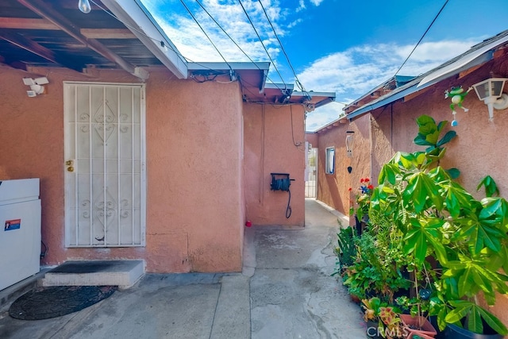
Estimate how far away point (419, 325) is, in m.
2.46
